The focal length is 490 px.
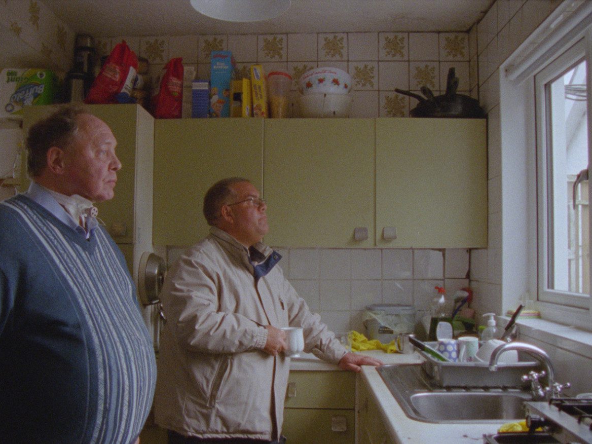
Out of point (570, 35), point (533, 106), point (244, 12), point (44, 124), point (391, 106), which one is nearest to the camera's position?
point (44, 124)

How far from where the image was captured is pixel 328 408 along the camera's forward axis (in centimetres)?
211

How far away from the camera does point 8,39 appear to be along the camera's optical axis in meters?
2.11

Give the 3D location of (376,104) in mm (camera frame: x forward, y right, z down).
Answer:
(2673, 436, -638)

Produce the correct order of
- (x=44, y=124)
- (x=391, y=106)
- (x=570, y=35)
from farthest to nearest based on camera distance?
(x=391, y=106)
(x=570, y=35)
(x=44, y=124)

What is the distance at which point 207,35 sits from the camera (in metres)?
2.68

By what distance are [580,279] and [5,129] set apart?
2.71m

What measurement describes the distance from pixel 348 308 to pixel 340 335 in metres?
0.15

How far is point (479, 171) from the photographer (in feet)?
7.79

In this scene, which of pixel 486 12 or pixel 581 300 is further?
pixel 486 12

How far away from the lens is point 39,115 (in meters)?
2.17

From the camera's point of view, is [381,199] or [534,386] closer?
[534,386]

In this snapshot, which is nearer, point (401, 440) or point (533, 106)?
point (401, 440)

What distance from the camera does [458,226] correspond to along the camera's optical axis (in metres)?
2.36

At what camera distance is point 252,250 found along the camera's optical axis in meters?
1.89

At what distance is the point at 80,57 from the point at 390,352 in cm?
214

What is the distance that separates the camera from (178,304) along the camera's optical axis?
159cm

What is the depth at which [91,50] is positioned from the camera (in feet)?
8.26

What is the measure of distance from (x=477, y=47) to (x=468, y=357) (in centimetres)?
161

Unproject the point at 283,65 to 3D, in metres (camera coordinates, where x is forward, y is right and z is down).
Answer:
(2.68, -0.07, -0.86)

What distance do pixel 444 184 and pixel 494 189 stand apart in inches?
8.8

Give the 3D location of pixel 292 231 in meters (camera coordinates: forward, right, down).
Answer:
(2.35, -0.02, 0.04)

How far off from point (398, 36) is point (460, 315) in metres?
1.50
